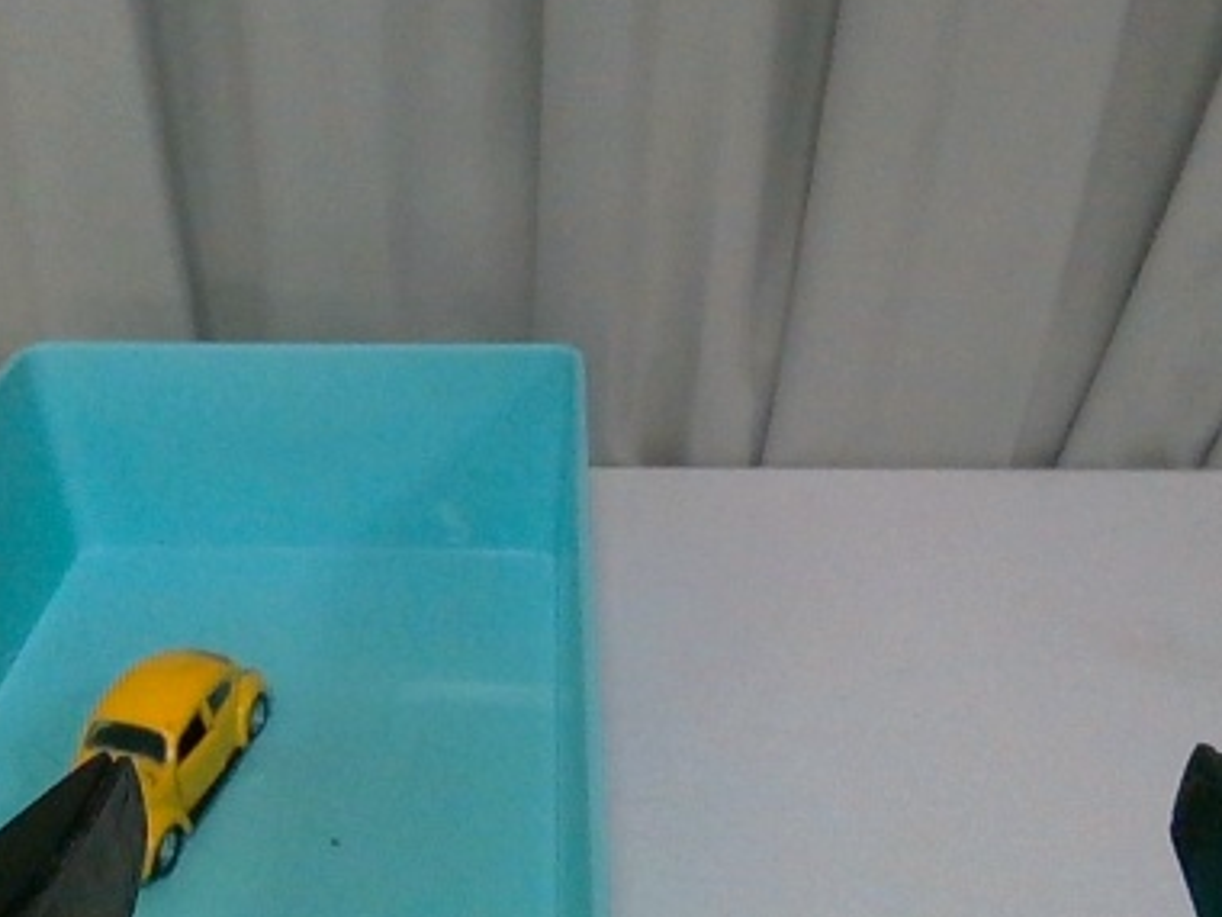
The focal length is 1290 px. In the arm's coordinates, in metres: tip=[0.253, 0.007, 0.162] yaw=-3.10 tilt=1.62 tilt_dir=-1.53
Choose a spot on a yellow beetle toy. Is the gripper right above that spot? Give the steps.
Yellow beetle toy: pixel (175, 741)
Where the gripper would land: below the picture
Gap right in the picture ≈ -0.113 m
Gap up in the picture ≈ 0.242 m
Picture right, in the arm's axes = (cos(yaw), sin(yaw)) = (cos(-3.10), sin(-3.10)) = (-0.999, -0.042)
Picture up, in the arm's axes = (-sin(yaw), cos(yaw)) = (0.042, -0.999)
Move = gap right × picture right + gap up × picture up = -0.113 × (-0.999, -0.042) + 0.242 × (0.042, -0.999) = (0.123, -0.237) m
Goal = tip + move = (0.253, 0.007) + (0.123, -0.237) = (0.376, -0.230) m
Distance to move = √(0.123² + (-0.237)²) = 0.267 m
Lined up (within 0.02 m)? 0.267 ≥ 0.02, so no
